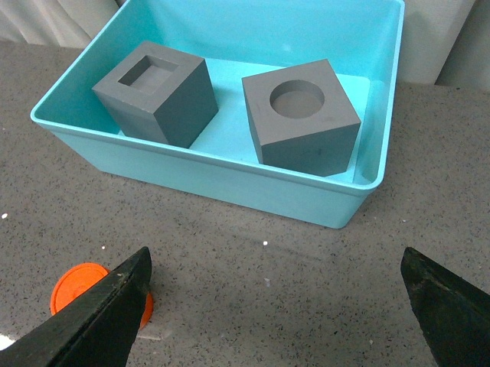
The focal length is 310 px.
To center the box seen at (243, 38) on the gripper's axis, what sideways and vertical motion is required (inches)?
Left by 0.4 inches and up by 1.5 inches

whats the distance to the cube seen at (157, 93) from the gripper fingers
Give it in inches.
~10.2 inches

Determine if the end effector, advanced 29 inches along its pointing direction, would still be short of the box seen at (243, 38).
No

